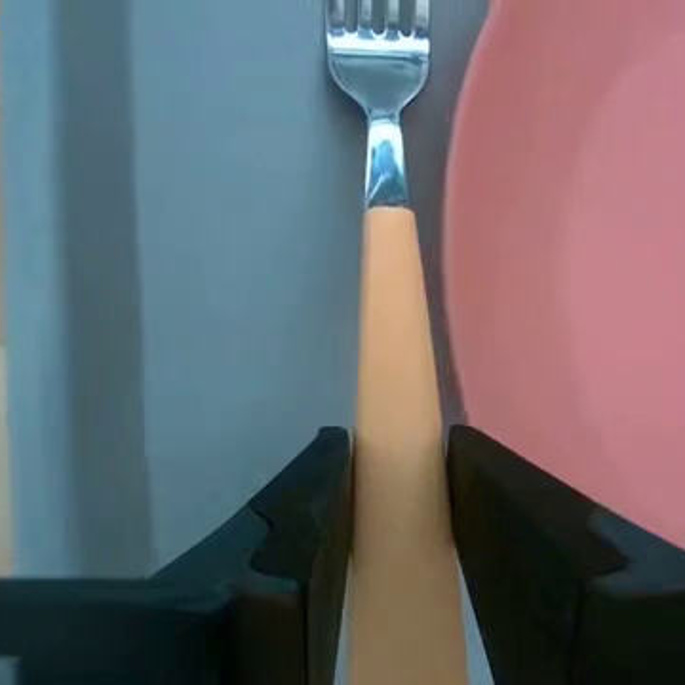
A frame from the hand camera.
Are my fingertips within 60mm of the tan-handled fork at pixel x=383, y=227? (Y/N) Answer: Y
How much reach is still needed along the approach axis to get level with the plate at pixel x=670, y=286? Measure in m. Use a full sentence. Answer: Only counting the approach direction, the plate at pixel x=670, y=286 is forward of the fingertip plane by 0.069m.
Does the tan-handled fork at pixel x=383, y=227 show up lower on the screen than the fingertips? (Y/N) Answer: N.
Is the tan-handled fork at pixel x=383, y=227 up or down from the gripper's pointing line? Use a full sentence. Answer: To aim directly at the tan-handled fork at pixel x=383, y=227, the end effector must shift, in its own frame, up.
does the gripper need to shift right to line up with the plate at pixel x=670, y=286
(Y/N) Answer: Y
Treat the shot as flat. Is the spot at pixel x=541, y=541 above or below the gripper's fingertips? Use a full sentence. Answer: In the shot, the spot at pixel x=541, y=541 is below the gripper's fingertips.
